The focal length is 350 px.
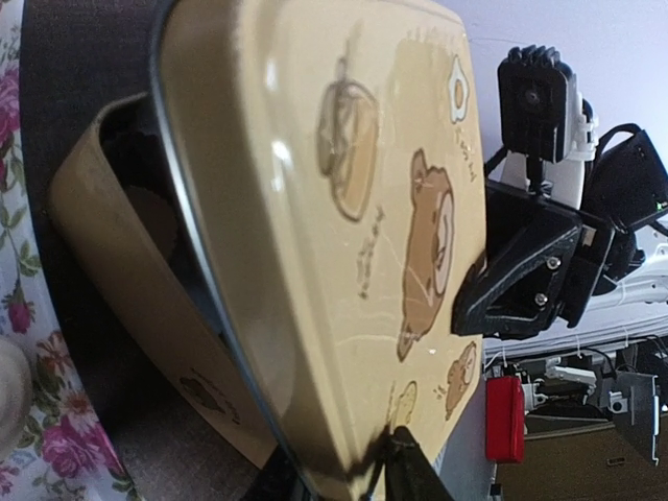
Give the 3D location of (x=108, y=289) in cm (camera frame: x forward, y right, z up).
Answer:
(9.7, -7.7, -0.9)

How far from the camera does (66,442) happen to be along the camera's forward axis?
0.252ft

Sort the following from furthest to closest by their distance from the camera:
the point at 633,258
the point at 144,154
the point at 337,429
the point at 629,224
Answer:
the point at 633,258
the point at 629,224
the point at 144,154
the point at 337,429

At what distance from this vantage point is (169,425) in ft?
0.379

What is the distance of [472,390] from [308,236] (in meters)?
0.153

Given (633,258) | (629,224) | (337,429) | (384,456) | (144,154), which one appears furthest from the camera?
(633,258)

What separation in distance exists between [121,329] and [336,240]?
97mm

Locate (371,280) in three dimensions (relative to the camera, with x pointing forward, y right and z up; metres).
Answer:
(0.072, 0.006, -0.004)

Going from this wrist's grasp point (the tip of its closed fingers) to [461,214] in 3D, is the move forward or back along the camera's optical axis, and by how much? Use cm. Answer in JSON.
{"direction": "forward", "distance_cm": 2.3}

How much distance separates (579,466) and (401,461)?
3008mm

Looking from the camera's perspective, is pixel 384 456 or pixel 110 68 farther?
pixel 110 68

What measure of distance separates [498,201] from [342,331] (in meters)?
0.144

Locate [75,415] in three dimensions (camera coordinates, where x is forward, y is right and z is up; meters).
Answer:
(0.077, -0.079, -0.046)

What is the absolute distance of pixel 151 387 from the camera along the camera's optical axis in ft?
0.373

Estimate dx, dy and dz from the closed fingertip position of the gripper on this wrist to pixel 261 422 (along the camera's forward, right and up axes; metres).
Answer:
(0.013, -0.028, -0.001)

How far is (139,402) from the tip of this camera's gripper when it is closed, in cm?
7.8

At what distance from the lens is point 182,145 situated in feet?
0.141

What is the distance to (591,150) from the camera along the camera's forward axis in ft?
0.480

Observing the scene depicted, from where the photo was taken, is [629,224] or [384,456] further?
[629,224]

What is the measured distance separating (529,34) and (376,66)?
0.600m

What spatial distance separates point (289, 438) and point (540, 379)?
4.560 ft

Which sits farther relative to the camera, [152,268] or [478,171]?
[478,171]

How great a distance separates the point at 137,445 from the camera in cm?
10.1

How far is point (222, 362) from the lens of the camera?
0.302 ft

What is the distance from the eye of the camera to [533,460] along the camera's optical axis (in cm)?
222.5

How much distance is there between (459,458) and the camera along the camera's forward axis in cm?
43.4

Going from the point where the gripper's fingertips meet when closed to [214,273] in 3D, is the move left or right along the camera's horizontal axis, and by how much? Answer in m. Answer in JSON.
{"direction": "left", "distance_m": 0.021}
